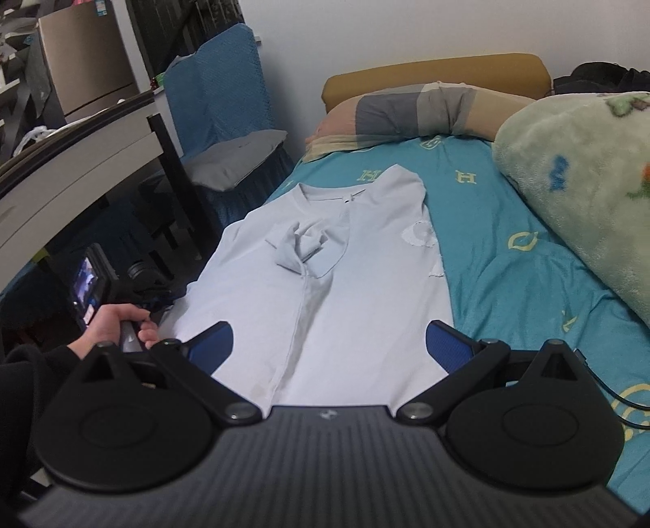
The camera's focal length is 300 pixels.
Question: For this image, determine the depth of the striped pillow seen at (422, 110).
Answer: About 673 mm

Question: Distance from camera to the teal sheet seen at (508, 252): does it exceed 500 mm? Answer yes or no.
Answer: No

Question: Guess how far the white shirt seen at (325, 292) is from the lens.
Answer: About 357 mm

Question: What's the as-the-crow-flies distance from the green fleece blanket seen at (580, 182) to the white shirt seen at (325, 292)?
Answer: About 352 mm

